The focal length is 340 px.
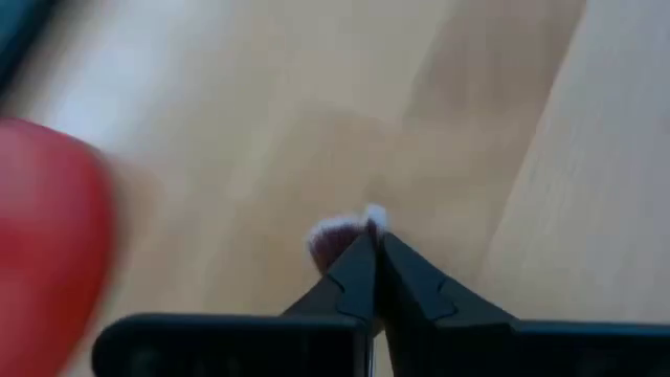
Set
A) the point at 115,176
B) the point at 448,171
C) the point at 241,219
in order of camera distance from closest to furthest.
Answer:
the point at 448,171, the point at 241,219, the point at 115,176

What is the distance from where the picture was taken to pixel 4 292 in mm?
147

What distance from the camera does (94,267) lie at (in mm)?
157

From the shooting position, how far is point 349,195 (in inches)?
5.62

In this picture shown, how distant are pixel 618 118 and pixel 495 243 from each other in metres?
0.064

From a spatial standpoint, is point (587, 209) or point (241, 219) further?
point (241, 219)

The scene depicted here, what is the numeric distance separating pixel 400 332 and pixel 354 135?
92mm

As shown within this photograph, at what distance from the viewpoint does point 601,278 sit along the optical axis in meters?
0.110

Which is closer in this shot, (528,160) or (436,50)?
(528,160)

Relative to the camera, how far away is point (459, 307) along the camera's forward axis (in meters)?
0.061

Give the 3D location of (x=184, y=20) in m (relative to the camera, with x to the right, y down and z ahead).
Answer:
(-0.094, -0.105, 0.206)

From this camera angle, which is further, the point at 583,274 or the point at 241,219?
the point at 241,219

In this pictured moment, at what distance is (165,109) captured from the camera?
0.617 ft

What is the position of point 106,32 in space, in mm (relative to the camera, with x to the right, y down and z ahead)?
(-155, -106, 224)

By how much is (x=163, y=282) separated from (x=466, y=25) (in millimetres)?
181

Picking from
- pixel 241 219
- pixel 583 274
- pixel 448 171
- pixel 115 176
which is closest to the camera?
pixel 583 274

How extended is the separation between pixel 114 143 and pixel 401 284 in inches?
7.48

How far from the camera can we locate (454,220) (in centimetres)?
12.8

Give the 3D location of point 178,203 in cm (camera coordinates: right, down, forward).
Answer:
(-7.9, 0.6, 16.7)

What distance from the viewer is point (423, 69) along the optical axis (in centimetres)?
15.0

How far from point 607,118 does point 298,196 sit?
122 millimetres

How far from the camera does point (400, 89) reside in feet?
0.493

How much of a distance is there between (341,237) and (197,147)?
0.096 metres
